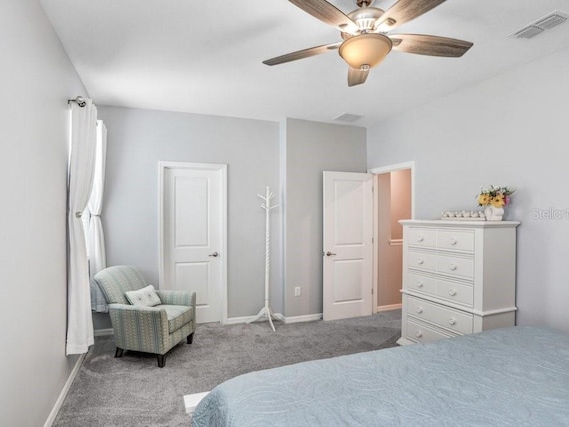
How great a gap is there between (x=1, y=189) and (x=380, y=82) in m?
3.13

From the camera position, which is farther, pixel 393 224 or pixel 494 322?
pixel 393 224

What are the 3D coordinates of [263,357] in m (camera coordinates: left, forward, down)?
(0.21, 3.40, 1.40)

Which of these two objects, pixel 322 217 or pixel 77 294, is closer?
pixel 77 294

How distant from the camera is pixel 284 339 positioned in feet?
12.9

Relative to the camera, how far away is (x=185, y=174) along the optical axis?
14.4 ft

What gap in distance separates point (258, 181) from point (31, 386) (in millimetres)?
3295

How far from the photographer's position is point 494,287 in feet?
9.73

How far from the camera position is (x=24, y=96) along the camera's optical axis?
179 centimetres

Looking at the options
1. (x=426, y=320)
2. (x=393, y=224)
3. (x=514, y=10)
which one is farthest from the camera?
(x=393, y=224)

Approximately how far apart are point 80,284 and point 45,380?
714 mm

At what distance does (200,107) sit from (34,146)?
239 cm

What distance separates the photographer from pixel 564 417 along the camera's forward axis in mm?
1271

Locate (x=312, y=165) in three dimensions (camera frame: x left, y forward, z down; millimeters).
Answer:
(-378, 4769, -653)

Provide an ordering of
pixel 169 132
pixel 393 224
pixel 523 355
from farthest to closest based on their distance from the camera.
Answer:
pixel 393 224 → pixel 169 132 → pixel 523 355

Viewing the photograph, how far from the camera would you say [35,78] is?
197cm

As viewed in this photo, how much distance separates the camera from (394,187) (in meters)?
5.65

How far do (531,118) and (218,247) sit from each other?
3.51 meters

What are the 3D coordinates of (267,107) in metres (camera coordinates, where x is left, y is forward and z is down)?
(0.20, 4.15, -1.26)

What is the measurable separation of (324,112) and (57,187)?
3.07m

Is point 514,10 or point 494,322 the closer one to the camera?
point 514,10

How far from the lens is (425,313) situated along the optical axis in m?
3.44

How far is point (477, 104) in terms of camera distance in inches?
136
